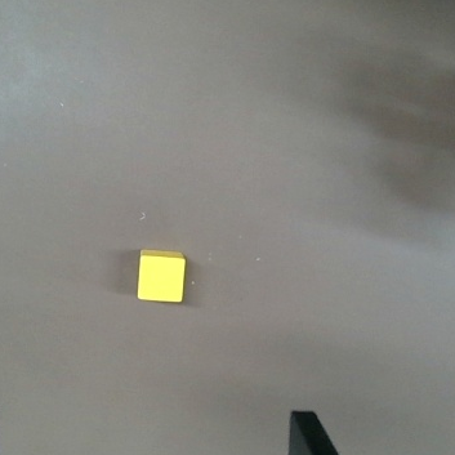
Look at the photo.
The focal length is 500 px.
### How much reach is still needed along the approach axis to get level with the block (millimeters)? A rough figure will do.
386 millimeters

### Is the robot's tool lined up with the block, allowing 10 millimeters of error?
no

